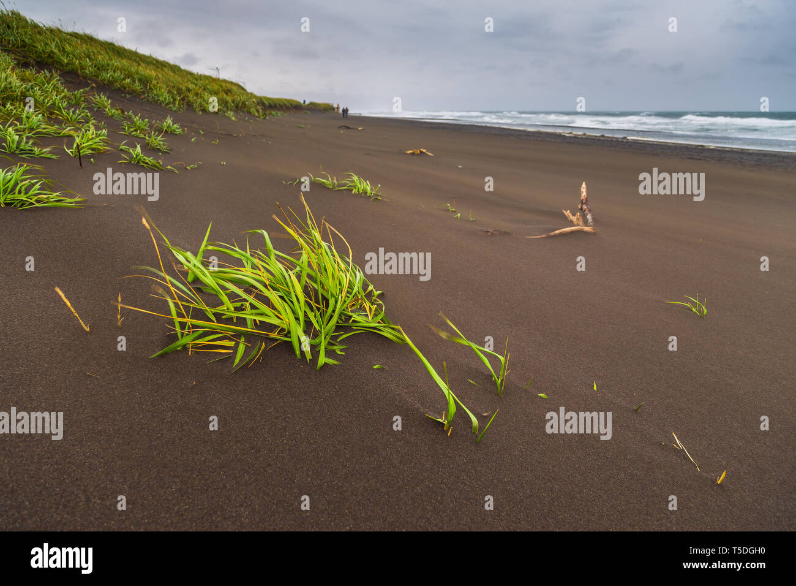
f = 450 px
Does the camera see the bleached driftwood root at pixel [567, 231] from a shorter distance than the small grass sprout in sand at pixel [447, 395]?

no

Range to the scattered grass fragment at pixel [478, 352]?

around 49.8 inches

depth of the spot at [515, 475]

around 41.2 inches

